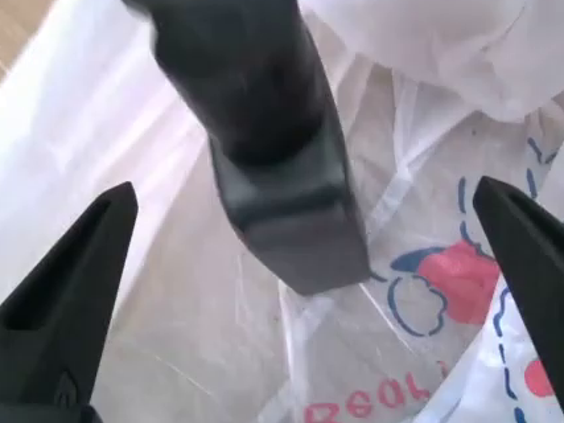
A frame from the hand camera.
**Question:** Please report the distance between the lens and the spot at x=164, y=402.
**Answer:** around 187 mm

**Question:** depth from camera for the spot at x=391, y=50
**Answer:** around 167 mm

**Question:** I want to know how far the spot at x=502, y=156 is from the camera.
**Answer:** around 169 mm

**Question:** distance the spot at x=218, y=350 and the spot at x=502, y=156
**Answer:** around 140 mm

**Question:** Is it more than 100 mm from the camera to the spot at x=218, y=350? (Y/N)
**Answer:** Y

